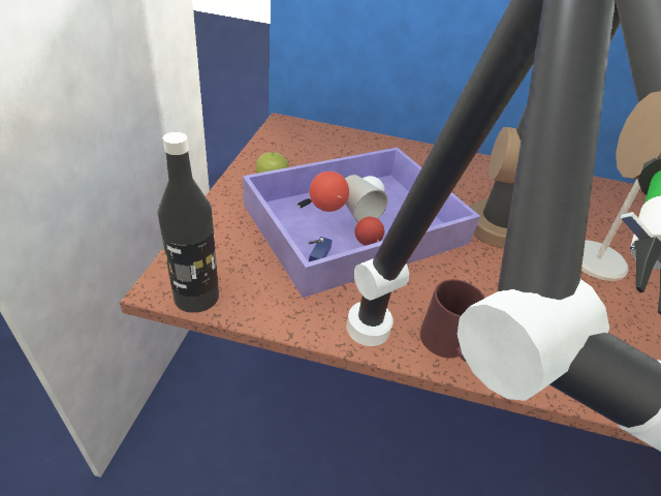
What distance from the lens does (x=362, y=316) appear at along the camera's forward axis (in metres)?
0.72

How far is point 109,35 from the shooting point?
36.66 inches

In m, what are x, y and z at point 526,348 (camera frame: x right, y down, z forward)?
(0.100, 0.052, 0.229)

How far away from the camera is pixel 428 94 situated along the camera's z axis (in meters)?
1.22

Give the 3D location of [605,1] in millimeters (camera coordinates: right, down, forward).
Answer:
(173, -155, 280)

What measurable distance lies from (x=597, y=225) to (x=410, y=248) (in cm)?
72.2

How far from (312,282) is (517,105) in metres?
0.80

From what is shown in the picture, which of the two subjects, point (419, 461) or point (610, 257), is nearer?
point (610, 257)

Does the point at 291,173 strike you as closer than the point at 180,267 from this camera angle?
No

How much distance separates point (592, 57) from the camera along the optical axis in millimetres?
271

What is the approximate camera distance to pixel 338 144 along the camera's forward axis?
1.25 m

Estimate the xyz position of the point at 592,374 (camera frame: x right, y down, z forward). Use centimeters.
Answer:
(14.1, 6.8, 24.0)

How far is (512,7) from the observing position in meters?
0.36

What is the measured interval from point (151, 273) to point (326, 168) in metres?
0.45

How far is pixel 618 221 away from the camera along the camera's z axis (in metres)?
0.86

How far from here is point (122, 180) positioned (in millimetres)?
1087

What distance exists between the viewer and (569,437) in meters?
1.55

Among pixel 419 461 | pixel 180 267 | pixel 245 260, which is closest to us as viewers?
pixel 180 267

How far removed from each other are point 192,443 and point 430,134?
3.915 ft

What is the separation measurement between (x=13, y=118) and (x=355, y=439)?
1272mm

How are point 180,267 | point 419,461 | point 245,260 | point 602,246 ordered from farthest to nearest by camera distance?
point 419,461, point 602,246, point 245,260, point 180,267

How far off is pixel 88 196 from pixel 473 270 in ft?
2.75

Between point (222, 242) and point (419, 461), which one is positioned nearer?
point (222, 242)
